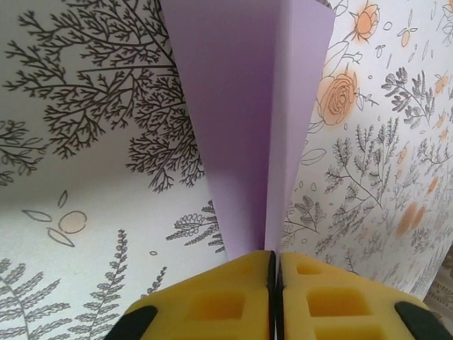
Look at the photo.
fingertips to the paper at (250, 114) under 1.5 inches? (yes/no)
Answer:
no
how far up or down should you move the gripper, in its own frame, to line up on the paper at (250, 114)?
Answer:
up by 1.0 inches
